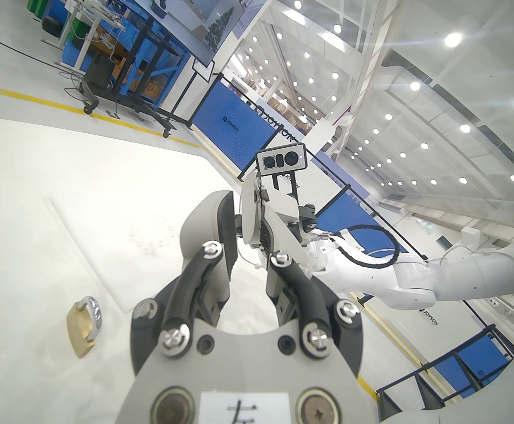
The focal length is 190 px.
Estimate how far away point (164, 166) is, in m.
0.546
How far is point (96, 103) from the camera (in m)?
1.701
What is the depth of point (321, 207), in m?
3.164
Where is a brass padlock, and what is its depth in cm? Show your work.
Position in the image: (84, 315)
Endpoints: (81, 300), (88, 351)
Span in pixels = sqrt((88 - 81)^2 + (351 - 300)^2) = 51 px
Actual span ≈ 4.8 cm
Depth = focal length * actual span / span in pixels = 190 * 4.8 / 51 = 17.9 cm
